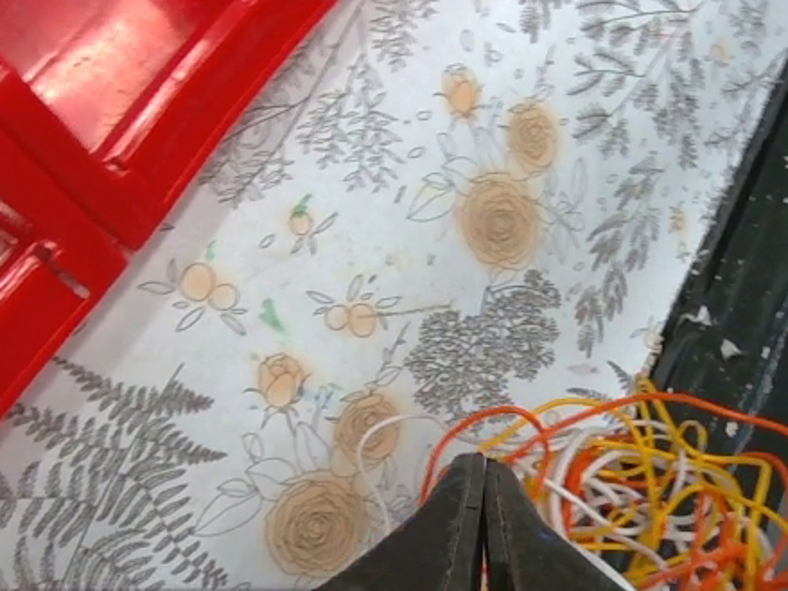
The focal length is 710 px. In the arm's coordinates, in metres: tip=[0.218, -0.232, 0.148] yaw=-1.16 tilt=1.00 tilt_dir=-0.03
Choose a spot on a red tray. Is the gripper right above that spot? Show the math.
Red tray: pixel (92, 74)
Going straight down, the gripper lands at: (289, 434)
Offset right in the picture ≈ -0.065 m
Offset up in the picture ≈ 0.113 m
Picture right, in the arm's axes = (cos(yaw), sin(yaw)) = (cos(-1.16), sin(-1.16)) = (0.399, -0.917)
Picture up, in the arm's axes = (-sin(yaw), cos(yaw)) = (0.917, 0.399)
Move = offset right * picture right + offset up * picture up = -0.065 * (0.399, -0.917) + 0.113 * (0.917, 0.399) = (0.078, 0.105) m
Target = tip + move = (0.218, -0.232) + (0.078, 0.105) = (0.296, -0.127) m
Distance to move = sqrt(0.078^2 + 0.105^2) = 0.131 m
Lined up (within 0.02 m)? 0.131 >= 0.02, so no
